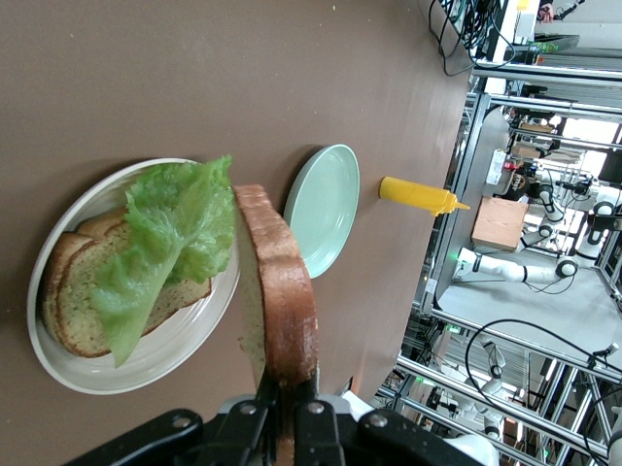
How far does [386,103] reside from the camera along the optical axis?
0.697 meters

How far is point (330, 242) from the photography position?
61.8 centimetres

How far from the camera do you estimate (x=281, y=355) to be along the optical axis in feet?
0.423

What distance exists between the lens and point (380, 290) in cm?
105.7

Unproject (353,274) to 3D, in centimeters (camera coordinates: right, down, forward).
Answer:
(8.3, 8.0, 80.9)

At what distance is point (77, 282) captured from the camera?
247mm

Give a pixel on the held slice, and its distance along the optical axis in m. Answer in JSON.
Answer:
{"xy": [282, 291], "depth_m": 0.130}

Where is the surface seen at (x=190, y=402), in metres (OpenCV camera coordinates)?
(-0.145, 0.193, 0.436)

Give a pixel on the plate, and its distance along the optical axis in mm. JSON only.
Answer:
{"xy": [156, 354], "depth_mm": 348}

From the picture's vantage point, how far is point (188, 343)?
0.372m

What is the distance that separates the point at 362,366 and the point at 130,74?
1.043 meters

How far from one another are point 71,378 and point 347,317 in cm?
64.8

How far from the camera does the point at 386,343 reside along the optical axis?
1334mm

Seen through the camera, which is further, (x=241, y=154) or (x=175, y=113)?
(x=241, y=154)

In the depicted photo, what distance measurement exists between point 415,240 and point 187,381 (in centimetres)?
99.5

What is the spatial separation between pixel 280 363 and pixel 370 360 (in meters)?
1.135

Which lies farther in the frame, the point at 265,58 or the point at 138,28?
the point at 265,58

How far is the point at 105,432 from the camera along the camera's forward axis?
1.113 ft

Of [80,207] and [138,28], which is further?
[138,28]
